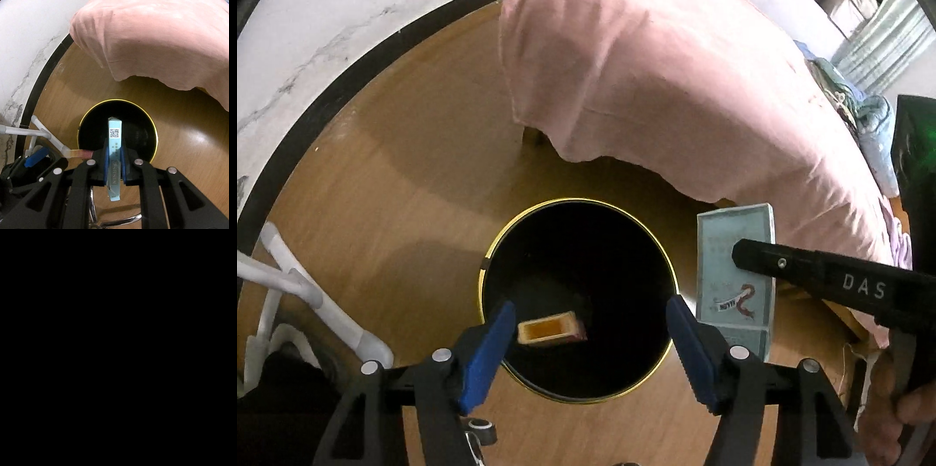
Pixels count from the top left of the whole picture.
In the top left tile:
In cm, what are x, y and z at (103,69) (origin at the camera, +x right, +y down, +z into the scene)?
(-6.6, -27.7, 61.8)

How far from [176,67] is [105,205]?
0.732 meters

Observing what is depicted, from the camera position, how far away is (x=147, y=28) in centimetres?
16.2

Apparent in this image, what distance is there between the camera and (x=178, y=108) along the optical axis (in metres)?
0.472

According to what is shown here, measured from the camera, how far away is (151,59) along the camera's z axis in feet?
0.754

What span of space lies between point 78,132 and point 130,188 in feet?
1.338

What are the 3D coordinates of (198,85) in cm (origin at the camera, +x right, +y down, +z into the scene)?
(24.7, -8.5, 23.9)

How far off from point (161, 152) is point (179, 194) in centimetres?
47.4

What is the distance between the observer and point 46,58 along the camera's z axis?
0.660 meters

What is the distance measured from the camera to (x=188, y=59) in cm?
16.7

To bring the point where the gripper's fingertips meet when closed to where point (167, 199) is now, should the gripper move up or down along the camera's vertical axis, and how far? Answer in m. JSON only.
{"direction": "down", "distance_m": 0.021}

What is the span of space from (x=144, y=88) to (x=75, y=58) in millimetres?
566

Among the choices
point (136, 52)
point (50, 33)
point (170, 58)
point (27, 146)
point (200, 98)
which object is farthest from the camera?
point (27, 146)

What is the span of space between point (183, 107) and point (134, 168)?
516 mm

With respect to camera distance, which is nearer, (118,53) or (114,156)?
(114,156)

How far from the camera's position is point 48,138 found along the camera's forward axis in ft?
1.939

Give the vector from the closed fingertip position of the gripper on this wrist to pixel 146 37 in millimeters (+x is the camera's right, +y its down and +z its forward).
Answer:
(64, -195, 46)

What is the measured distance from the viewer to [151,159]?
0.258 meters

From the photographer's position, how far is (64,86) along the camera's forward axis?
0.678m

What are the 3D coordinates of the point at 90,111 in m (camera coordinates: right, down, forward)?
(-0.071, -0.008, 0.320)

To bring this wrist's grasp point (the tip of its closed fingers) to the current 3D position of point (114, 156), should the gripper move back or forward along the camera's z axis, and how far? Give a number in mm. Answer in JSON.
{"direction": "back", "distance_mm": 22}

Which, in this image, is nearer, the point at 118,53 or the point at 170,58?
the point at 170,58

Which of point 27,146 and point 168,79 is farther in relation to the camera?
point 27,146

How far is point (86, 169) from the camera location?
0.071 metres

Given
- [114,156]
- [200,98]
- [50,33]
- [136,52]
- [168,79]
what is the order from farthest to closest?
1. [50,33]
2. [200,98]
3. [168,79]
4. [136,52]
5. [114,156]

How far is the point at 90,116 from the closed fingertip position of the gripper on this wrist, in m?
0.220

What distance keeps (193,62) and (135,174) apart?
0.789 ft
